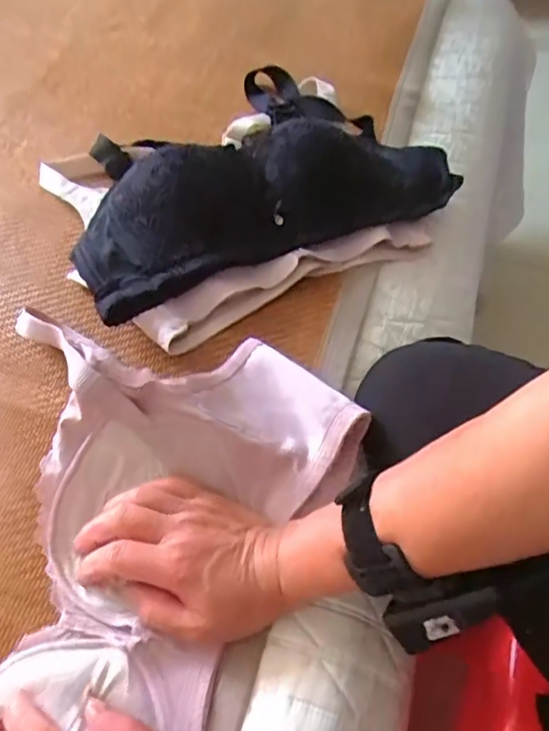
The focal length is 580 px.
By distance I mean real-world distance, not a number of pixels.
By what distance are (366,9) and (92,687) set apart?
30.31 inches

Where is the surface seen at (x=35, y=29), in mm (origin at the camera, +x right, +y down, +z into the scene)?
(-292, -410, 712)

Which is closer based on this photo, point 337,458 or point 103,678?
point 103,678

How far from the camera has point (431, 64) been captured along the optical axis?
72.3 cm

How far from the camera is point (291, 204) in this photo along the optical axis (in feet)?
1.678

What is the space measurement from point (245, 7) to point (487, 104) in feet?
1.104

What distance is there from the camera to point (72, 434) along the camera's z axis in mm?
387

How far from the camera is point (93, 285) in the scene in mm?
444

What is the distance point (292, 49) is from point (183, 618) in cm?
64.9

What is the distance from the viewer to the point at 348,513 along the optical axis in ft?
1.067

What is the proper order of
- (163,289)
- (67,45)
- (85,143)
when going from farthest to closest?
(67,45) → (85,143) → (163,289)

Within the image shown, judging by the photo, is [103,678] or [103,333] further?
[103,333]

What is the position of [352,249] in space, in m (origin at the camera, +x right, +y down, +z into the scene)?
(0.070, -0.103, 0.519)

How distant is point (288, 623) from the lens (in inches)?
14.44

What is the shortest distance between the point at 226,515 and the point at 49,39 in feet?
2.061

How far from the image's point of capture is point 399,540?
301mm

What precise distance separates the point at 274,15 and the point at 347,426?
60.8cm

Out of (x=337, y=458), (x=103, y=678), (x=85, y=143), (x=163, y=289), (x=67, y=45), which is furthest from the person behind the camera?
(x=67, y=45)

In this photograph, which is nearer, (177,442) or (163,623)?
(163,623)

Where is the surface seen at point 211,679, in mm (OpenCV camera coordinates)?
(-37, 184, 341)

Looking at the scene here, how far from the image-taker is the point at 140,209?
18.10 inches

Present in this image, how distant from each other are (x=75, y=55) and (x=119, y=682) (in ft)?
2.157

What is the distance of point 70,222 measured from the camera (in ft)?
1.701
